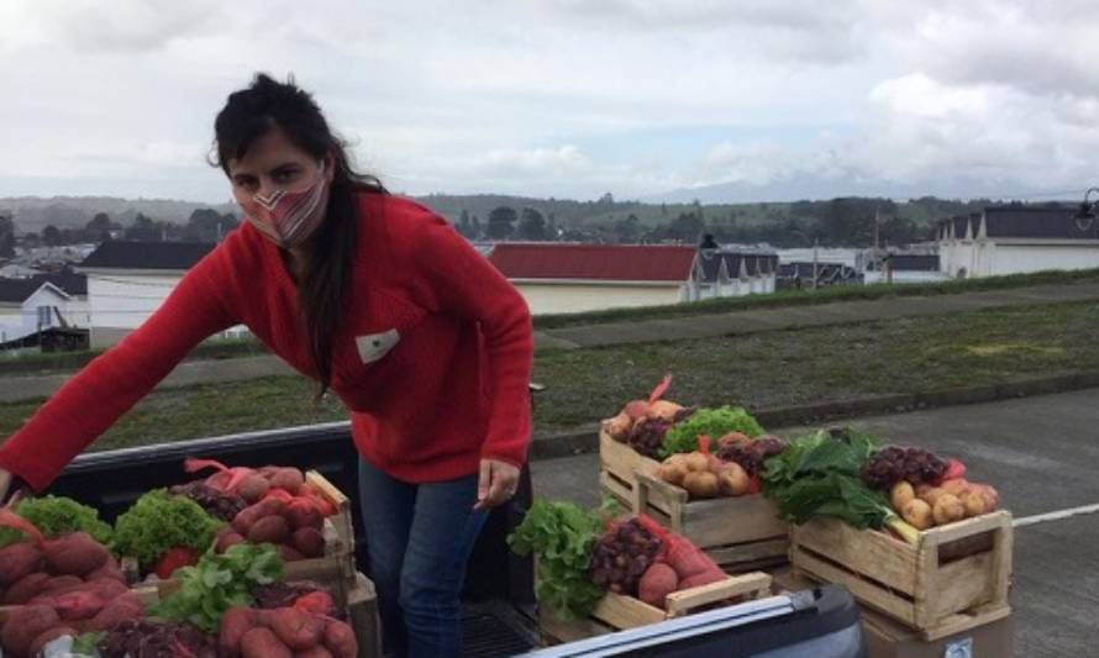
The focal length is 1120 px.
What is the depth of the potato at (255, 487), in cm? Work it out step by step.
Edges: (264, 476), (242, 498)
Actual span ≈ 9.7 cm
Span in pixels = √((264 - 242)² + (498 - 476)²) = 31 px
Distance = focal length · actual span / span in pixels = 1120 · 9.7 / 31 = 350.5 cm
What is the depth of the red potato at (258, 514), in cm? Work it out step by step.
Edges: (233, 529), (281, 500)
Actual span ≈ 16.1 cm
Span in pixels = √((281 - 233)² + (529 - 500)²) = 56 px
Distance = focal length · actual span / span in pixels = 1120 · 16.1 / 56 = 322.0 cm
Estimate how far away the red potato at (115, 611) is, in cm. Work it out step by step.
Edges: (86, 625), (143, 605)
Actual span ≈ 12.7 cm
Span in pixels = √((143 - 86)² + (625 - 605)²) = 60 px
Distance = focal length · actual span / span in pixels = 1120 · 12.7 / 60 = 237.1 cm
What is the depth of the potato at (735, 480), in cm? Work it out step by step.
Edges: (718, 480), (752, 480)
Actual span ≈ 11.9 cm
Span in pixels = 752 - 718 = 34 px
Distance = focal length · actual span / span in pixels = 1120 · 11.9 / 34 = 392.0 cm
